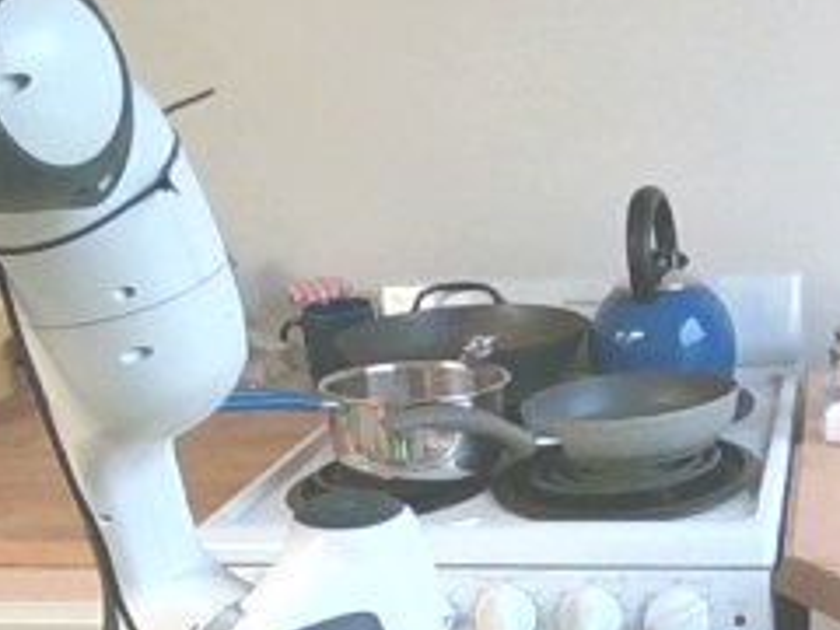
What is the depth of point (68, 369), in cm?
67.6
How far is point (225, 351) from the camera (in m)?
0.697
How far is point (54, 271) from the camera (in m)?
0.641
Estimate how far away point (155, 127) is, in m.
0.649
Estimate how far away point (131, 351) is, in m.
0.666
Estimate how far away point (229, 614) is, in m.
0.821
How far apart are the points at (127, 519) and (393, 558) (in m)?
0.157
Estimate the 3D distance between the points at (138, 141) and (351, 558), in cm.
28.5
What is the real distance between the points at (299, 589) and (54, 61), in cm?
36.8
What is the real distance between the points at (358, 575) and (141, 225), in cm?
26.5
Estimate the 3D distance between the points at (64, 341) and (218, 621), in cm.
21.6
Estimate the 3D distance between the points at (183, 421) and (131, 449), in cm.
3.5
